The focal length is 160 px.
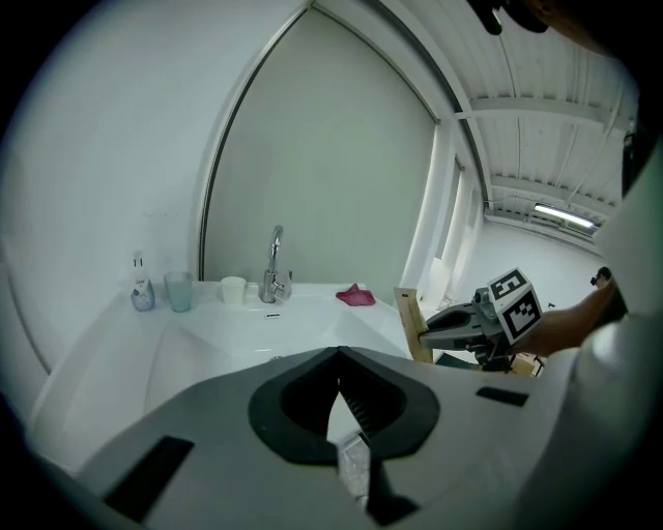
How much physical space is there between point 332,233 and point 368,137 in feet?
2.148

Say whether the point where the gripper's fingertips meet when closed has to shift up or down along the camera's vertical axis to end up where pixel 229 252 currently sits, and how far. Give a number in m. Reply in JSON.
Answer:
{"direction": "up", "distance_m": 0.114}

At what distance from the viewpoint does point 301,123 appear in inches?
22.38

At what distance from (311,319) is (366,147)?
99.1cm

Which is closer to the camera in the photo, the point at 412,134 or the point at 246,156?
the point at 246,156

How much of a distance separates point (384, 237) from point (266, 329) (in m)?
0.999

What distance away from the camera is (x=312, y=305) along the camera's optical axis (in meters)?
0.569

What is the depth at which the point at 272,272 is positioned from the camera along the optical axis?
0.482m

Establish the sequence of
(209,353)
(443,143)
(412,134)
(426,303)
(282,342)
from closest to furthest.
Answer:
(209,353) < (282,342) < (412,134) < (443,143) < (426,303)

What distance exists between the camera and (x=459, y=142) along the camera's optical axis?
1.300 metres

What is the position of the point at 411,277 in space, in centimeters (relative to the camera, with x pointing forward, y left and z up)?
(143.0, -76.2, -11.1)

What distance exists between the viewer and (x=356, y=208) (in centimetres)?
90.3

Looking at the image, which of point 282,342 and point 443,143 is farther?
point 443,143

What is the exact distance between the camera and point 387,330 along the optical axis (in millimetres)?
530

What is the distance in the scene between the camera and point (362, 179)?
861 millimetres

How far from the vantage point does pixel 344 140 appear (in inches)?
28.10

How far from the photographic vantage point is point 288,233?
28.11 inches

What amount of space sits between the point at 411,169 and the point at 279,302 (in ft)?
4.595

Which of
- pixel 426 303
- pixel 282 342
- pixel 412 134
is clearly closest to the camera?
pixel 282 342

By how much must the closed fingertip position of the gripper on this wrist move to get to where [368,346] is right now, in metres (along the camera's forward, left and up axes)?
(0.393, -0.113, -0.225)

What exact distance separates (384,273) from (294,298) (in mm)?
923

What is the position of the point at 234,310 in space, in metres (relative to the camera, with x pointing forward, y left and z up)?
(0.410, 0.292, -0.129)

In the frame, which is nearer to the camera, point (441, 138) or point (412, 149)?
point (412, 149)

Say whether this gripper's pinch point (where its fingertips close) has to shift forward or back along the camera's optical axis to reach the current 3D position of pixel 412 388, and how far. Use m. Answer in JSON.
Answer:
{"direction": "back", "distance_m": 0.057}

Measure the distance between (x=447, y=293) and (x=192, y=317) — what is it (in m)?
3.420

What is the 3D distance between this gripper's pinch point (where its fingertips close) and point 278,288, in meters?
0.405

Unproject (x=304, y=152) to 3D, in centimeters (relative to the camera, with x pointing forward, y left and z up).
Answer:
(62.7, 13.7, 53.1)
